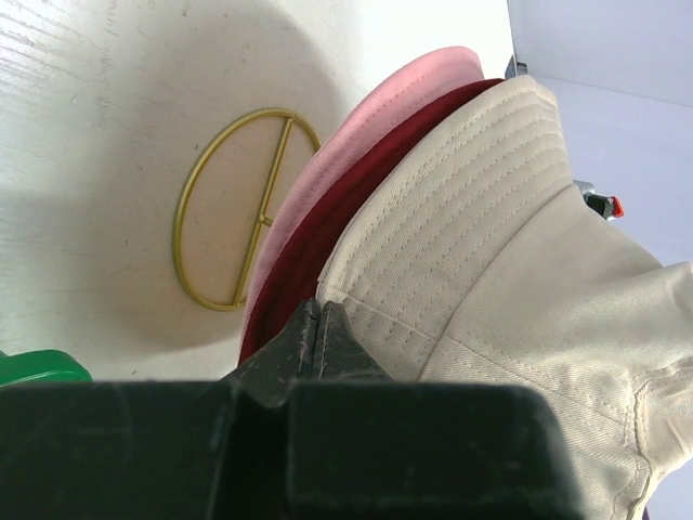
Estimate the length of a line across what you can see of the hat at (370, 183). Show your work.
Real size: about 12.5 cm
Opposite edges: (244, 329), (450, 92)
Size in the image = sqrt((450 - 244)^2 + (329 - 92)^2) = 314 px
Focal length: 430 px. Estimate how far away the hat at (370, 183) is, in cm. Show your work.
Distance = focal length * real size / size in the image = 430 * 12.5 / 314 = 17.1 cm
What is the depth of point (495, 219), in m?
0.173
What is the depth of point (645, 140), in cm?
74.7
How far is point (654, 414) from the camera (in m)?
0.177
